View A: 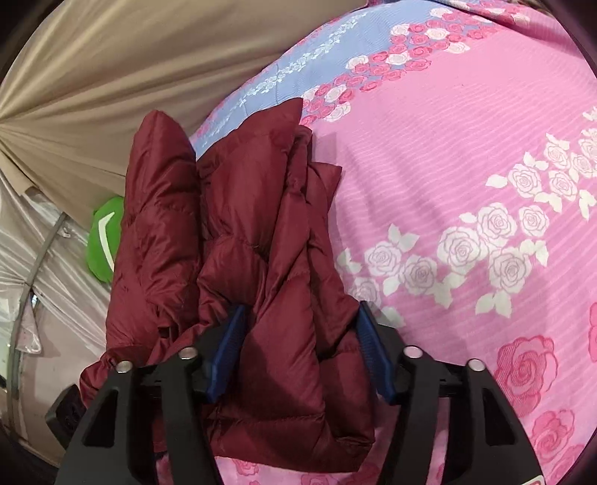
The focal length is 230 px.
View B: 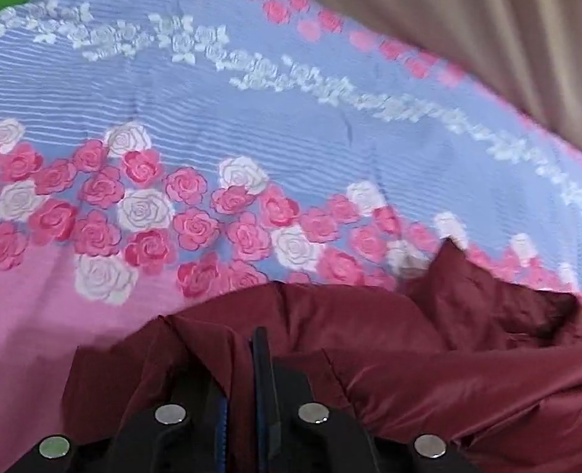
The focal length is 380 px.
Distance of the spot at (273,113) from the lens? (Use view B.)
310 millimetres.
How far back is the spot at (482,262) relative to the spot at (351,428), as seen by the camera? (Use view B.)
240 millimetres.
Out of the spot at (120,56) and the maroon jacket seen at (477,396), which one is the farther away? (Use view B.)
The spot at (120,56).
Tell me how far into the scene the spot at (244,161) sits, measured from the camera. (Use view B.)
272 millimetres.
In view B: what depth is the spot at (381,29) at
424 millimetres.
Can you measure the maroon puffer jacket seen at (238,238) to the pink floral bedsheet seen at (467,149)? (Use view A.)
162 millimetres.
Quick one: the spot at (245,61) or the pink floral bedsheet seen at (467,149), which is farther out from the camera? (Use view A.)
The spot at (245,61).
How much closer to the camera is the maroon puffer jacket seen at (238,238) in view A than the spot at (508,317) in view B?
129 millimetres.
